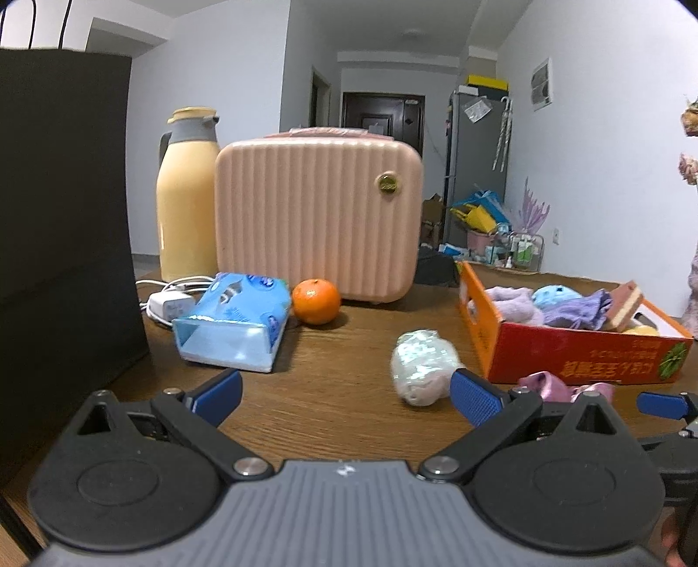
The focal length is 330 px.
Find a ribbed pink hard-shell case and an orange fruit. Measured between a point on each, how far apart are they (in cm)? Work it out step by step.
Ribbed pink hard-shell case: pixel (319, 218), depth ≈ 43.7 cm
Orange fruit: pixel (315, 301), depth ≈ 39.9 cm
Difference in the image plane ≈ 11.1 cm
Depth difference = 43.7 − 39.9 = 3.8 cm
Total distance = √(difference in the image plane² + depth difference²) = √(11.1² + 3.8²) = 11.7 cm
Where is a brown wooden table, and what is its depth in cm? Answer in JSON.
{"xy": [332, 406], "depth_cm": 27.6}
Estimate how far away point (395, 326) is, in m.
0.43
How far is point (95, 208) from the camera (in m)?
0.22
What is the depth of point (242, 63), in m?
2.23
